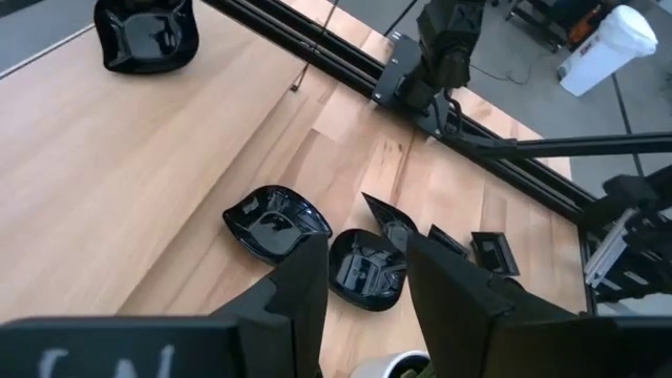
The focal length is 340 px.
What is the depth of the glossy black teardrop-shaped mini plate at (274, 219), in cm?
34.9
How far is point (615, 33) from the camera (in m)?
2.623
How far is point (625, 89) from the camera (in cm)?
344.3
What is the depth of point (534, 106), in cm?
264.9
